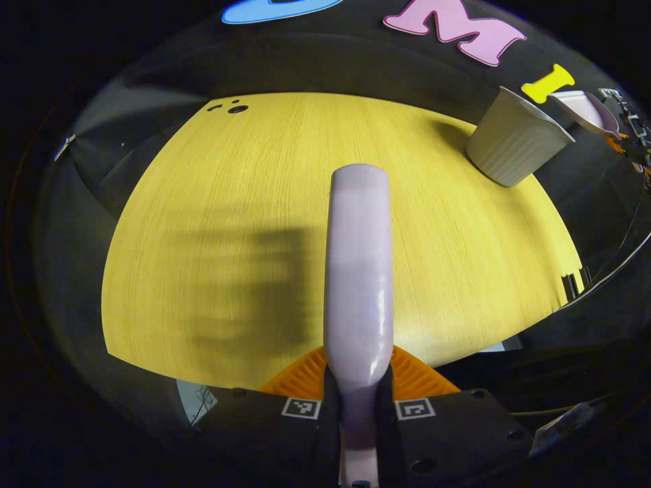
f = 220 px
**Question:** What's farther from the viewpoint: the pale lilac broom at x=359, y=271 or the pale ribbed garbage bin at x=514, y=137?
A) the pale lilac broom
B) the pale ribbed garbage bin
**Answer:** B

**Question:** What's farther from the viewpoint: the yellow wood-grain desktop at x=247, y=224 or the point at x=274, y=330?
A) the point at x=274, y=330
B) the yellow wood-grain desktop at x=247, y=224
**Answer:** B

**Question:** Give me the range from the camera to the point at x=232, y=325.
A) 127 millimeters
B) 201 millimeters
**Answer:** B

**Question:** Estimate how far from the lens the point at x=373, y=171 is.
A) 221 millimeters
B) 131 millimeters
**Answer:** B

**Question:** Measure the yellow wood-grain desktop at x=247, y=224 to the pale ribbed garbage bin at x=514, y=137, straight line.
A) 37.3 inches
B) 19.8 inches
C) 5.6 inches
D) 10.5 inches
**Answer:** B

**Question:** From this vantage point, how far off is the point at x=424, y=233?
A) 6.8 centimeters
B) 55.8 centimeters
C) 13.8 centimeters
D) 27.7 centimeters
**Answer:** D

